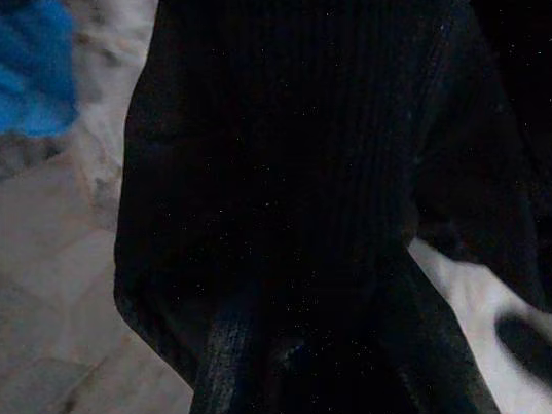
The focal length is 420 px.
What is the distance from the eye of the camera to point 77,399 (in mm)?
721

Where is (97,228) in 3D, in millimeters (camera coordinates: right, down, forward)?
(-349, 42, 821)

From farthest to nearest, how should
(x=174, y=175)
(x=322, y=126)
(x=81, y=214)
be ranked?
(x=81, y=214)
(x=174, y=175)
(x=322, y=126)

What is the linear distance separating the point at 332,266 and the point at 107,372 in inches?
30.89

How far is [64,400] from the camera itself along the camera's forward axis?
2.374 ft

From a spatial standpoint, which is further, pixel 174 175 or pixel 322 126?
pixel 174 175

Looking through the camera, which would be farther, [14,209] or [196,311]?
[14,209]

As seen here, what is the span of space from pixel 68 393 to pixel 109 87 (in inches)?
23.97

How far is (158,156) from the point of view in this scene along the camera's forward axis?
97 millimetres

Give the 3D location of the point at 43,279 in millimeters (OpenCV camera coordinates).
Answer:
(-444, 140, 808)

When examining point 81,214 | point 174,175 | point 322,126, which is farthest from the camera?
point 81,214

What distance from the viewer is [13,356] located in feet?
2.505

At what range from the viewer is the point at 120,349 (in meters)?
0.739

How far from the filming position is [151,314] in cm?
10.1

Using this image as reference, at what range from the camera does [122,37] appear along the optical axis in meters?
0.942

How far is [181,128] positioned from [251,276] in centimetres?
4.3

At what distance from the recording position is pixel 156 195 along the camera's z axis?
9.8cm

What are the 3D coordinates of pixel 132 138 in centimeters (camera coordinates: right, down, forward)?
(-3.6, -1.7, 10.4)

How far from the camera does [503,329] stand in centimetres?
66.5

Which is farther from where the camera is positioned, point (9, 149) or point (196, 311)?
point (9, 149)

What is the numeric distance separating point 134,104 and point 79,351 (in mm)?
771

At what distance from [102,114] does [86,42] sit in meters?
0.201

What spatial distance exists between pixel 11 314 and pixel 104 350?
0.207 metres
